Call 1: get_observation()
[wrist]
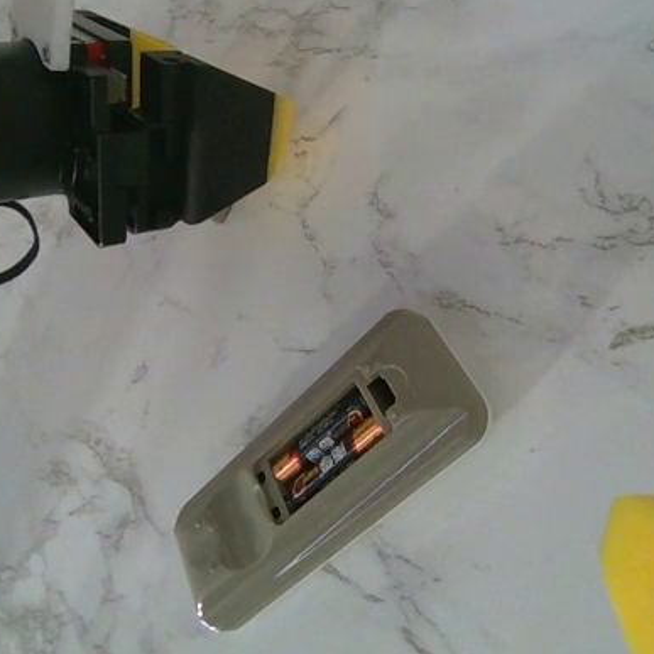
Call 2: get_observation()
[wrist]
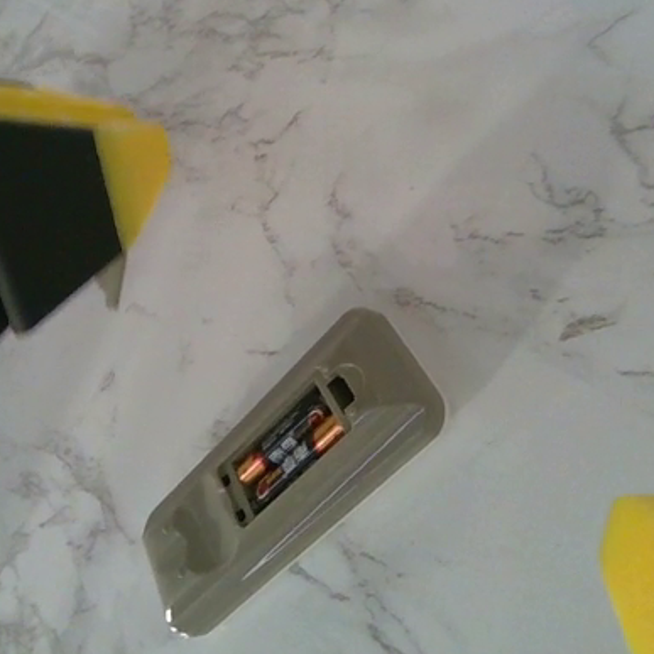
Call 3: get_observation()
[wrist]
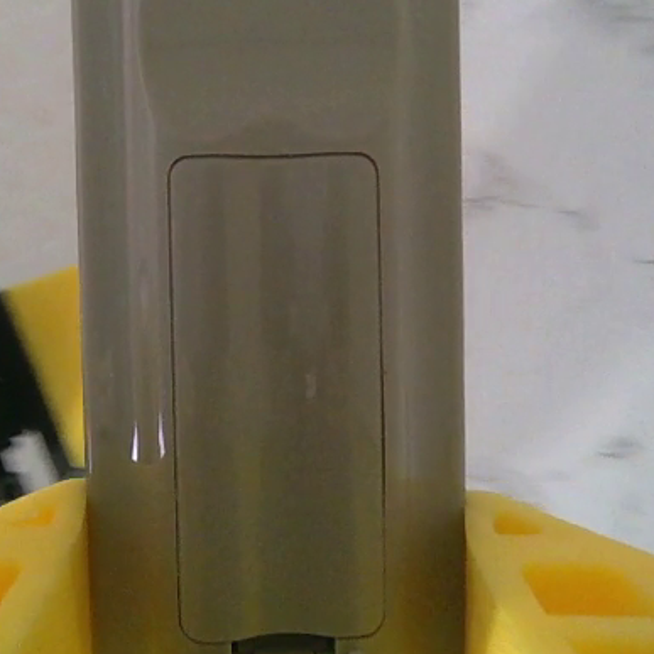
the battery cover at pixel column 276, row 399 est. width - 1.0 inches.
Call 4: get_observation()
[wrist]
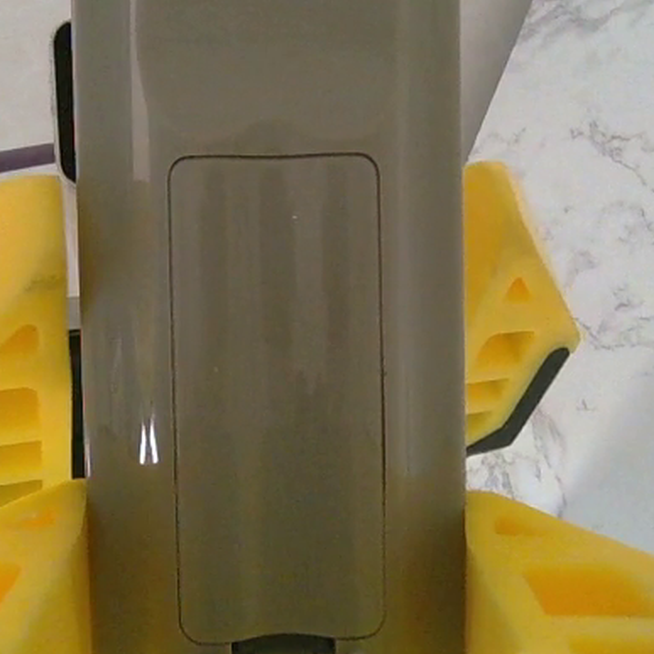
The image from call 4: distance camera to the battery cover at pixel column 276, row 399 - 3.1 inches.
